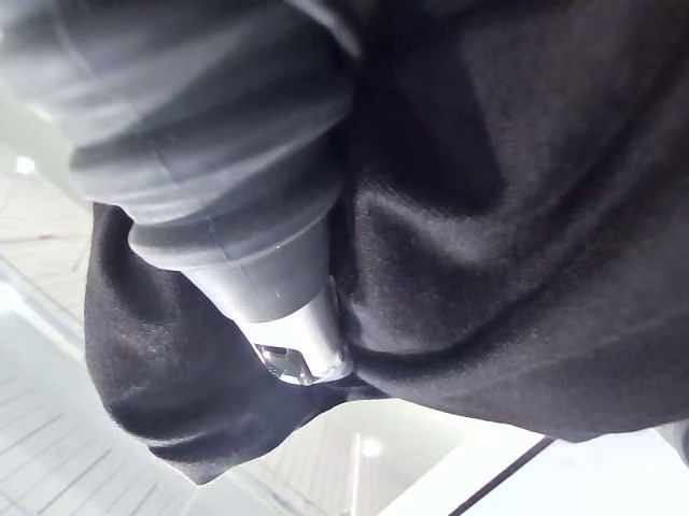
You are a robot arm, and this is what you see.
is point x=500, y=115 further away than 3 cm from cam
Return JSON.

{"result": true}

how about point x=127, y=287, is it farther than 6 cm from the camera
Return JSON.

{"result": true}

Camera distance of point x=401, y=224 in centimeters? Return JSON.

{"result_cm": 6.1}

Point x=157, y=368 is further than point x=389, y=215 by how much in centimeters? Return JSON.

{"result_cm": 3.7}

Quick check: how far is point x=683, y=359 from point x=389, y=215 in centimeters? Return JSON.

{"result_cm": 7.7}

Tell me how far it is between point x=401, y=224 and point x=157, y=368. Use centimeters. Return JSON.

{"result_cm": 8.3}

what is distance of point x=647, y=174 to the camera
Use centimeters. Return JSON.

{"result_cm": 5.5}

